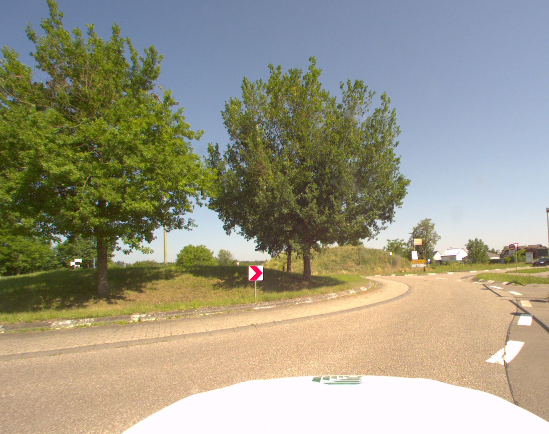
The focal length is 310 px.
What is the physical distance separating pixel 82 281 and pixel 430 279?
64.4 feet

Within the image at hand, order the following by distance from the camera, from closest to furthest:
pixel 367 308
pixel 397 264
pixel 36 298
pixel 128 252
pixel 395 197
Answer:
pixel 367 308, pixel 128 252, pixel 36 298, pixel 395 197, pixel 397 264

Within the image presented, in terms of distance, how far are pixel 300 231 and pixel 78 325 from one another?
7.85 metres

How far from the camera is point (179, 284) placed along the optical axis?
12.9 m

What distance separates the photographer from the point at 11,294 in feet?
39.5

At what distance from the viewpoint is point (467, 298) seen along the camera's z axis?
996 centimetres

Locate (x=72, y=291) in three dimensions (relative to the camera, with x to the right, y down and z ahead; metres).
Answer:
(-6.87, 2.63, 12.06)

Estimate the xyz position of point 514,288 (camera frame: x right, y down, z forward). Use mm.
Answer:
(10886, 3123, 12017)

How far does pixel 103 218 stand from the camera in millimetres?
9471

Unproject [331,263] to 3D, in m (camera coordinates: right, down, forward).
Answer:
(8.78, 6.80, 45.45)

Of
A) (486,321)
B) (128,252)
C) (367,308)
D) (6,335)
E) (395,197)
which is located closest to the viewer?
(486,321)

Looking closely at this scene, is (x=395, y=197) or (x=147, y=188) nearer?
(x=147, y=188)

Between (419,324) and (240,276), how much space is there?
9.80 meters

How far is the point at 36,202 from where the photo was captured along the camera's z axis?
9415 mm

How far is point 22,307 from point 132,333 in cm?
594

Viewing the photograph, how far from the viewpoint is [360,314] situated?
809 cm

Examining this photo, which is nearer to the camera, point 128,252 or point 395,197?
point 128,252

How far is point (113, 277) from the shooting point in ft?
45.1

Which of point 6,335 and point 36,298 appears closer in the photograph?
point 6,335

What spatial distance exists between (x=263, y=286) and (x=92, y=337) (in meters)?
7.55

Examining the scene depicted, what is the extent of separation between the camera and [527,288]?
477 inches

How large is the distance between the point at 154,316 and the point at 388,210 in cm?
1076

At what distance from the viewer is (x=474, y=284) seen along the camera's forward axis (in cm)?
1514
